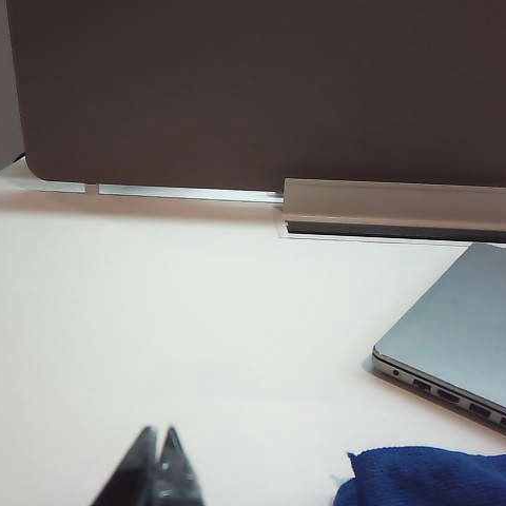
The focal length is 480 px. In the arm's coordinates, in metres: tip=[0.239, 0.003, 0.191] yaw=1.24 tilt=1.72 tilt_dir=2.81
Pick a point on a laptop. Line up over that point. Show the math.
Laptop: pixel (461, 347)
Spot straight below the gripper: below the picture
Gap right in the picture: about 0.224 m
Gap up in the picture: about 0.275 m
Picture right, in the arm's axes = (cos(yaw), sin(yaw)) = (cos(1.24), sin(1.24)) = (0.325, 0.946)
Picture up, in the arm's axes = (-sin(yaw), cos(yaw)) = (-0.946, 0.325)
Move = gap right * picture right + gap up * picture up = 0.224 * (0.325, 0.946) + 0.275 * (-0.946, 0.325) = (-0.187, 0.301) m
Target = tip + move = (0.239, 0.003) + (-0.187, 0.301) = (0.052, 0.304) m
Length of the move = sqrt((-0.187)^2 + 0.301^2) = 0.354 m
Lined up already (within 0.02 m)? 0.354 >= 0.02, so no
